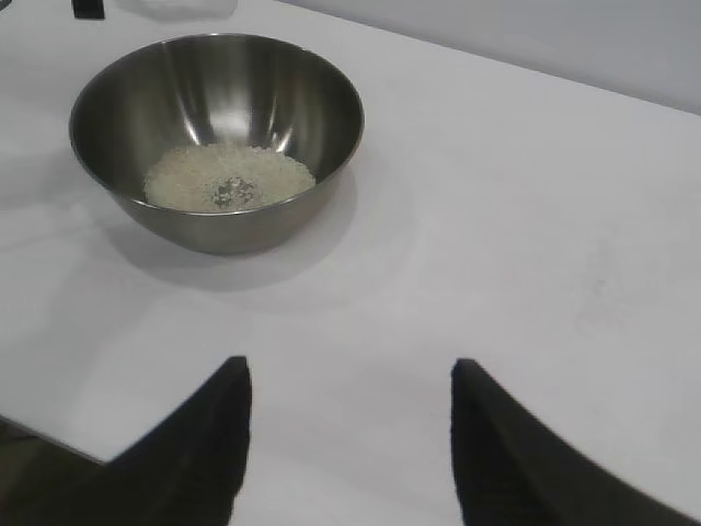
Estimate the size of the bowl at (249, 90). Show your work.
Physical span ≈ 20.6 cm
Edge pixels: (103, 71), (330, 195)
Span in the image = √((330 - 103)² + (195 - 71)²) = 259 px
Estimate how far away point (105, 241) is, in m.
0.44
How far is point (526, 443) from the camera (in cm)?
8.7
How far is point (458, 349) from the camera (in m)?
0.40
